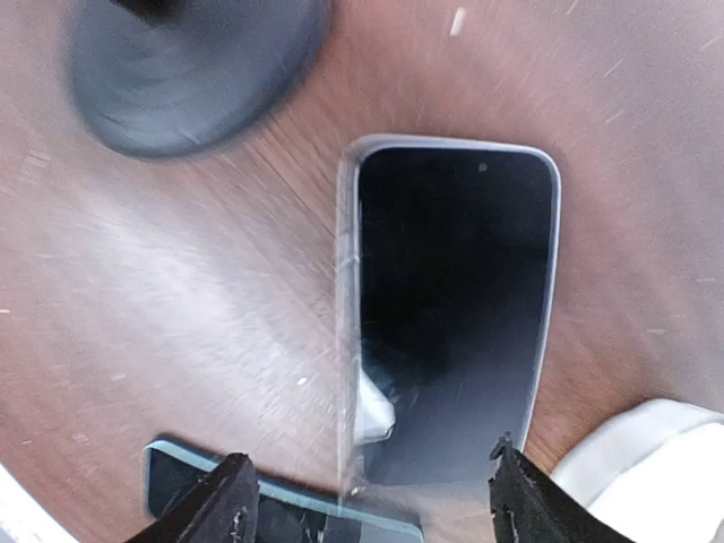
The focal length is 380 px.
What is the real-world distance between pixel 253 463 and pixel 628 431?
0.579 feet

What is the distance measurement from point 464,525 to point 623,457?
0.308ft

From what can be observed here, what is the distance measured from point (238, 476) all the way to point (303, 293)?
76 millimetres

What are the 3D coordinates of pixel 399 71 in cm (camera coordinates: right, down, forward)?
(1.2, -7.1, 12.5)

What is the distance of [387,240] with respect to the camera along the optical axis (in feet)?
0.454

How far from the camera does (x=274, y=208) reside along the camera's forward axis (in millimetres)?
137

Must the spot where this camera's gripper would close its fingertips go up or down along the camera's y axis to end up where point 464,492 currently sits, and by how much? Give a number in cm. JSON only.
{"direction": "down", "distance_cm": 5.7}

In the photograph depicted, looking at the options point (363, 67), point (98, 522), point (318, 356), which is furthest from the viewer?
point (98, 522)

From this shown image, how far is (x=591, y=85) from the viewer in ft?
0.405

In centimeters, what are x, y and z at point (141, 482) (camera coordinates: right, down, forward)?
(-12.9, 12.2, 17.0)

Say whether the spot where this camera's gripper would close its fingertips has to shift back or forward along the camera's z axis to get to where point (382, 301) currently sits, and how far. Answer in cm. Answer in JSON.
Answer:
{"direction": "forward", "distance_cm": 5.1}

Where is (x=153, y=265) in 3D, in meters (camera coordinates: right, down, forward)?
(-0.089, -0.002, 0.142)

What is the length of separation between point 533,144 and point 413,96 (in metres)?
0.048

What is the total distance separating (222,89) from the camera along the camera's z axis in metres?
0.118

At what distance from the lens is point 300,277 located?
0.467 ft

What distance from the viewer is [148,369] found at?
0.153m

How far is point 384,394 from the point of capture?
0.152m

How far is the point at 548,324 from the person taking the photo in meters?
0.145

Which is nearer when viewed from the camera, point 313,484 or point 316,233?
point 316,233

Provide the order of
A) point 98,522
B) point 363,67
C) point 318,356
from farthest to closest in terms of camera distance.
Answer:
1. point 98,522
2. point 318,356
3. point 363,67

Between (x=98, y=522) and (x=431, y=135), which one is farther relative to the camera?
(x=98, y=522)

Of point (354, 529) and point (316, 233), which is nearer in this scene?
point (316, 233)

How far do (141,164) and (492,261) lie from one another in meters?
0.144

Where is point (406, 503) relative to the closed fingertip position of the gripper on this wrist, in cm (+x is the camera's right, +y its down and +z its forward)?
(1.8, 6.3, 7.5)

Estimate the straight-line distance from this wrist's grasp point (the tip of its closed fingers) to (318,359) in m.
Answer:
0.064

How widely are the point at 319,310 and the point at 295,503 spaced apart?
0.100 meters

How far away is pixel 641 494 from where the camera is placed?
0.129 metres
